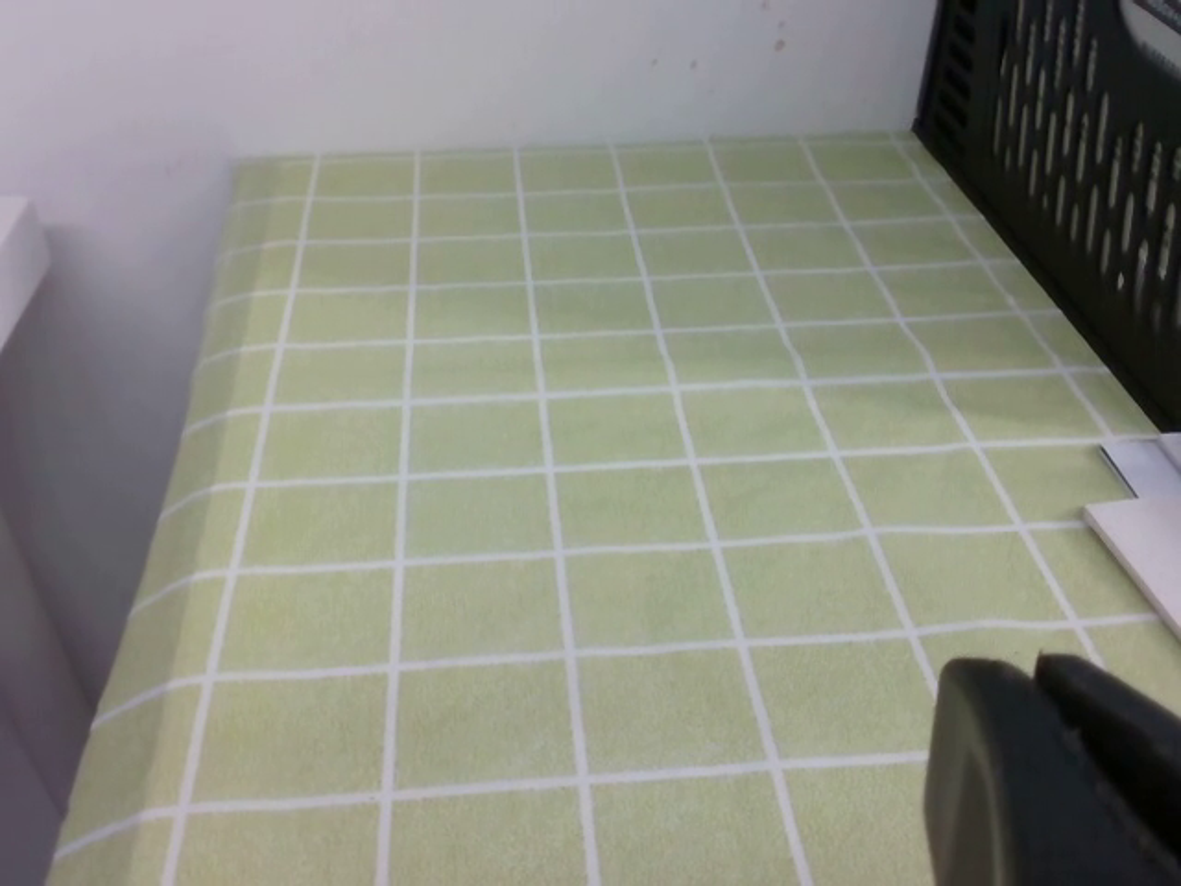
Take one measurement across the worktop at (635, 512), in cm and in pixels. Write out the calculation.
Physical size ≈ 28.1 cm
Edge pixels: (163, 512), (1071, 512)
Size in the image = 1071 - 163 = 908 px
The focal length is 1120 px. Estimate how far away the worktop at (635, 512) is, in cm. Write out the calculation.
Depth = focal length · physical size / size in the image = 1120 · 28.1 / 908 = 34.7 cm
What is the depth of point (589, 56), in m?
0.54
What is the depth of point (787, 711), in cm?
28.8
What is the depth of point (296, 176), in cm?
52.9
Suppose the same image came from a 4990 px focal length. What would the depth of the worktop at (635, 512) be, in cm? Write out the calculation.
Depth = focal length · physical size / size in the image = 4990 · 28.1 / 908 = 154.4 cm
